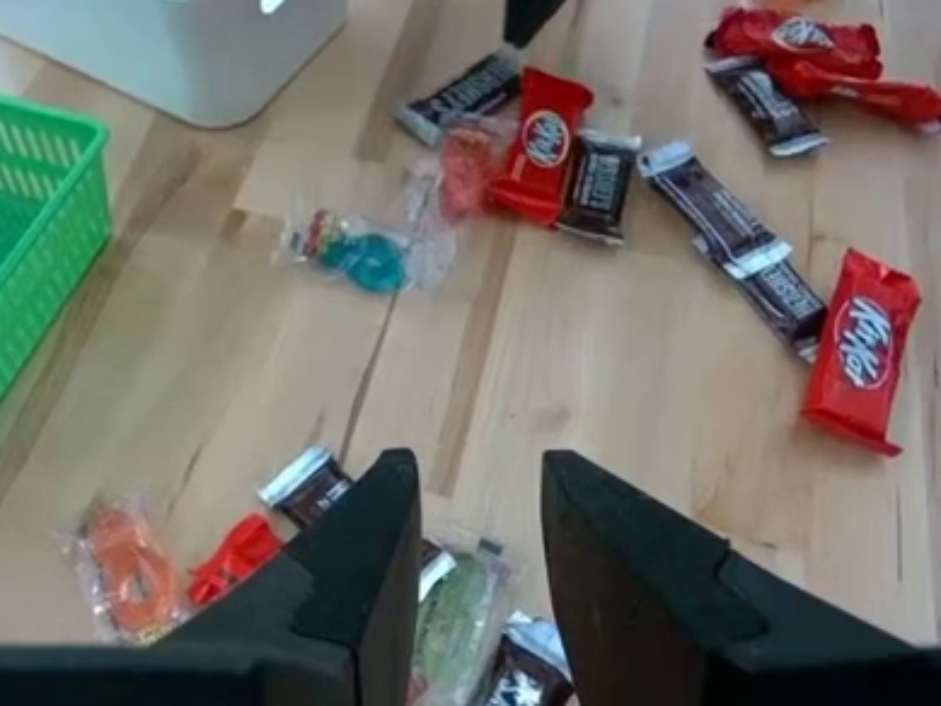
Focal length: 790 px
(1) After a vertical cut through the gripper's center, which piece, left or right, should I keep to hold on to the red-wrapped candy at (557, 97)?
a. right
b. left
Solution: a
(2) To bring the red-wrapped candy at (557, 97) and the gripper together by moving only the red-wrapped candy at (557, 97), which way should it go in the camera view: right or left?
a. left
b. right
Solution: a
(3) The red wrapper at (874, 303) would linger in the frame longest under a pan in which direction, right or left?
a. right
b. left
Solution: a
(4) Starting a slow upward pan at the bottom of the picture, which would a viewer see before the other: the red wrapper or the red-wrapped candy at (557, 97)?
a. the red-wrapped candy
b. the red wrapper
Solution: b
(5) Would tapping the red wrapper from the left move it closer to the middle of the image?
a. yes
b. no
Solution: b
(6) In a top-to-bottom list of what's in the photo, would the red-wrapped candy at (557, 97) be placed after the red wrapper?
a. yes
b. no
Solution: b
